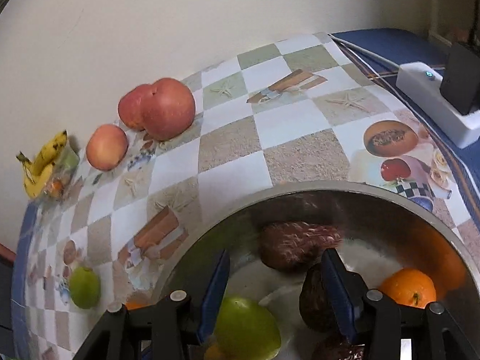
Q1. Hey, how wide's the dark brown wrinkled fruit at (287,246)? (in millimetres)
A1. 31 millimetres

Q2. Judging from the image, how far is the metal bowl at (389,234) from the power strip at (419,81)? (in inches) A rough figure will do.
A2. 7 inches

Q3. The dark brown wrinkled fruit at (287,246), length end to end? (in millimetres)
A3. 54 millimetres

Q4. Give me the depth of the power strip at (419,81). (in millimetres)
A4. 175 millimetres

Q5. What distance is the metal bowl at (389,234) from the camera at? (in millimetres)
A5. 133 millimetres

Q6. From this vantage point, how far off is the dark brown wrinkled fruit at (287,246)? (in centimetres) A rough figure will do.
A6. 14 centimetres

